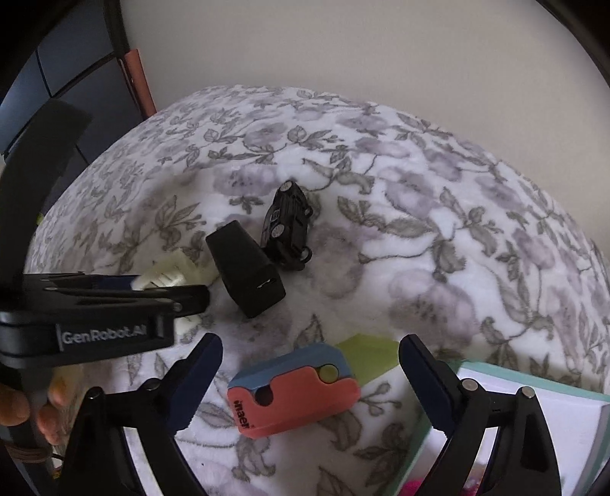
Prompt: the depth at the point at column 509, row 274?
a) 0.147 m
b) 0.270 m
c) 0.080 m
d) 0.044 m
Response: a

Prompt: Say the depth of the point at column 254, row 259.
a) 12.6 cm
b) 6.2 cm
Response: a

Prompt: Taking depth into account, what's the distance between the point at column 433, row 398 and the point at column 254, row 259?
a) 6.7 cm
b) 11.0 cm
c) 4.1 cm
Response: b

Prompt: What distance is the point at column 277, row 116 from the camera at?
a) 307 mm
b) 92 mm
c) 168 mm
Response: a

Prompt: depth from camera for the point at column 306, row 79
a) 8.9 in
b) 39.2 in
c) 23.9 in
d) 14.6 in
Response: d

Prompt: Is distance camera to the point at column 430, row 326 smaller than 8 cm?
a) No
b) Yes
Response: a

